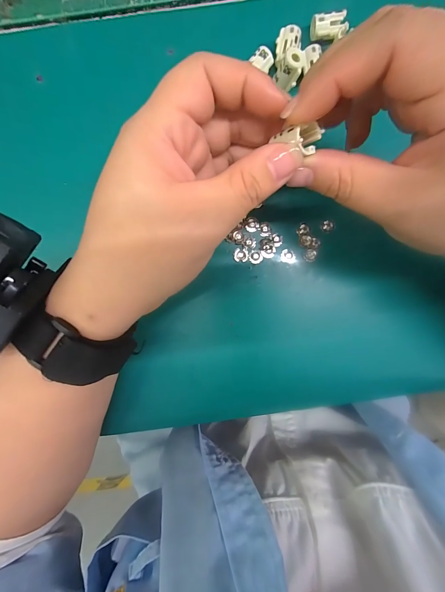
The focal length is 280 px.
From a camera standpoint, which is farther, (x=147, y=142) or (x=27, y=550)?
(x=27, y=550)

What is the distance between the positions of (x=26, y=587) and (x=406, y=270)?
31.8 cm

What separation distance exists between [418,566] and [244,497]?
97 millimetres

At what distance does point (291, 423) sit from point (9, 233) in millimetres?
279

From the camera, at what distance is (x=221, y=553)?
6.13 inches

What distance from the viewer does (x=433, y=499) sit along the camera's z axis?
0.168m

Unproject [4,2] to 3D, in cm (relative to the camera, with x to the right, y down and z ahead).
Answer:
(-15.7, -21.1, 19.9)

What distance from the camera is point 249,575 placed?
0.147m

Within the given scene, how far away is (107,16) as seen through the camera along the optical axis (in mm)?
200

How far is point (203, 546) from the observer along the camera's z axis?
0.521 ft

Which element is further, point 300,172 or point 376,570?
point 376,570

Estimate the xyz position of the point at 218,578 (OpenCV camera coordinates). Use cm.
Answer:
(-0.2, 15.0, 14.6)

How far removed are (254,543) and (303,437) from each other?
118 millimetres

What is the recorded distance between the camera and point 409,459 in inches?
7.62

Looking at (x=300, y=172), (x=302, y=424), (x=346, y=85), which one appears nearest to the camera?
(x=346, y=85)

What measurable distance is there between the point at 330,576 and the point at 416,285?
0.196 meters

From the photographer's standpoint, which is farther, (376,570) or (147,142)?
(376,570)

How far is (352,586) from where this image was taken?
0.153m

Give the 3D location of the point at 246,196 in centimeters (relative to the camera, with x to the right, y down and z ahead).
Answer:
(1.1, -4.3, 11.9)

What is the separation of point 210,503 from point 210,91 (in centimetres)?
22.9

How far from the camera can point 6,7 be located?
19.9 cm

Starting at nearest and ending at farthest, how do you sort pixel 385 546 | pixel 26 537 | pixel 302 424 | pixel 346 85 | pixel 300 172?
pixel 346 85 < pixel 300 172 < pixel 385 546 < pixel 26 537 < pixel 302 424

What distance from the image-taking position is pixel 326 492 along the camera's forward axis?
191 millimetres
